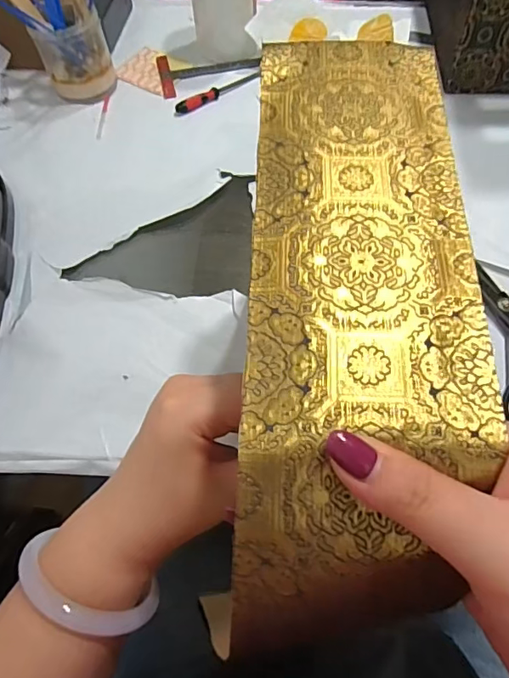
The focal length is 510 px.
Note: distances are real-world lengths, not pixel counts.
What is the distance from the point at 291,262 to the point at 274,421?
70 mm

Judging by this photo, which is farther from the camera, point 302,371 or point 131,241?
point 131,241

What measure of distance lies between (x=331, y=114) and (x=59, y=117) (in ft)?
1.609

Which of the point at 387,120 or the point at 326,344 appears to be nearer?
the point at 326,344

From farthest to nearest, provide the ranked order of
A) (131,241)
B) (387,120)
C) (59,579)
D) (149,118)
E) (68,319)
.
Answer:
(149,118) → (131,241) → (68,319) → (59,579) → (387,120)

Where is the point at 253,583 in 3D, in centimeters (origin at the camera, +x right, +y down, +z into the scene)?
(0.0, 8.5, 18.1)

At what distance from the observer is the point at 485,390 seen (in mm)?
184

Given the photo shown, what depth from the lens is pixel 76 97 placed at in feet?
2.056

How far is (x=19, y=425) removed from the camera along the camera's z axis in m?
0.446

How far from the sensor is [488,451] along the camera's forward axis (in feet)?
0.576

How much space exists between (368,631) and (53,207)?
497 mm

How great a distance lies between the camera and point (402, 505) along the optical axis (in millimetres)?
162

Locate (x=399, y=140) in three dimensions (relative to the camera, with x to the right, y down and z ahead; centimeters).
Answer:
(7.1, -9.7, 24.2)

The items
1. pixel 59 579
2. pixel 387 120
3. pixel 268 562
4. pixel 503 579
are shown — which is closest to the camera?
pixel 503 579

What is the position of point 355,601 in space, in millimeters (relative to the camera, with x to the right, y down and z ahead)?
(77, 199, 391)

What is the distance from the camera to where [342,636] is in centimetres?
38.8

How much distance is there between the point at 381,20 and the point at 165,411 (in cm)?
62.4

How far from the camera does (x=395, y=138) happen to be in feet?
0.798

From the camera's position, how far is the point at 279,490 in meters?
0.177

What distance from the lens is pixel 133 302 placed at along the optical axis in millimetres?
486

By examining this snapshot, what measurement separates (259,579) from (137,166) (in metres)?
0.506

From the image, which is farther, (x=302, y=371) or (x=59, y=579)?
(x=59, y=579)

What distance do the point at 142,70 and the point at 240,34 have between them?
5.42 inches
